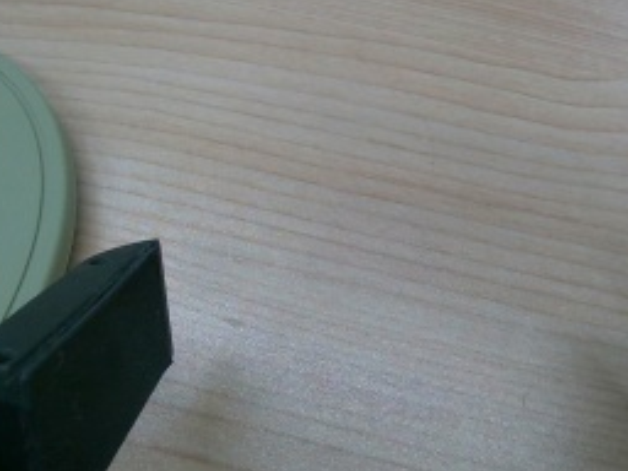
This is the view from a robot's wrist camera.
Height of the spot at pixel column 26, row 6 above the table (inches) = 0
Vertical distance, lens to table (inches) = 4
